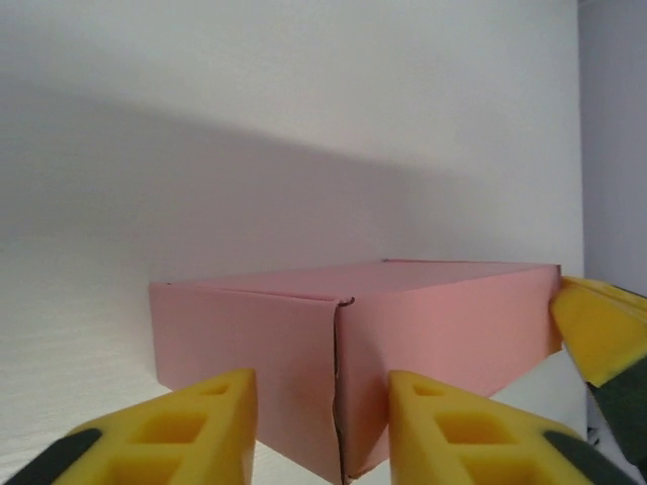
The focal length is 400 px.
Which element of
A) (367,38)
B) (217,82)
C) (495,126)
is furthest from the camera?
(495,126)

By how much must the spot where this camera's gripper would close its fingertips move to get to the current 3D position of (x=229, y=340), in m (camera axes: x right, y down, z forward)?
(-0.027, -0.008, 0.016)

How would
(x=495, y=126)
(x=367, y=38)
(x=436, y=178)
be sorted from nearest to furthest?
1. (x=367, y=38)
2. (x=436, y=178)
3. (x=495, y=126)

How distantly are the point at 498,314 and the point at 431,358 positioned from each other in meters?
0.047

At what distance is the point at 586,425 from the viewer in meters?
0.584

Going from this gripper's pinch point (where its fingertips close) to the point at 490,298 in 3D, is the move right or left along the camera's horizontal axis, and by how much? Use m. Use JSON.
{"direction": "right", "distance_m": 0.056}

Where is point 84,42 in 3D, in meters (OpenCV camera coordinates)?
(-0.083, -0.070, 0.138)

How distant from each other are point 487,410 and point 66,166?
14.4cm

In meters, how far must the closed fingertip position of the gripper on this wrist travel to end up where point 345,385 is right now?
0.013

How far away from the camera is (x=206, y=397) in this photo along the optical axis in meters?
0.074

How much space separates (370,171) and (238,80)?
101mm

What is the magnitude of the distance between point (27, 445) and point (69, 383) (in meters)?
0.020

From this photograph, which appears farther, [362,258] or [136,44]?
[362,258]

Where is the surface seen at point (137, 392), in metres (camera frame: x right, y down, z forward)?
(-0.068, 0.056, 0.148)

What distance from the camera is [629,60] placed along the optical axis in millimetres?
626

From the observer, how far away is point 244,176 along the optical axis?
0.602ft

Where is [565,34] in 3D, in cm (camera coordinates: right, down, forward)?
(35.4, -29.9, 56.5)

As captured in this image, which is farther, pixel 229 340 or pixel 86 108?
pixel 86 108

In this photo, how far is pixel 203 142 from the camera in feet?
0.557

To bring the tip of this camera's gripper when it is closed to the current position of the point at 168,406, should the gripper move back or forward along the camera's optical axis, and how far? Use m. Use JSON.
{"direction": "back", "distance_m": 0.022}

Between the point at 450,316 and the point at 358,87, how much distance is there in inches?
6.88

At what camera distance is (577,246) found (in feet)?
1.973

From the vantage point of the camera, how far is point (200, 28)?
0.169 metres

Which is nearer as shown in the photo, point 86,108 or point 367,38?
point 86,108

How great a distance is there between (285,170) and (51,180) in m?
0.102

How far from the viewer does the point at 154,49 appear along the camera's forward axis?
15.5cm

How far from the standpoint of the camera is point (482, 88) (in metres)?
0.370
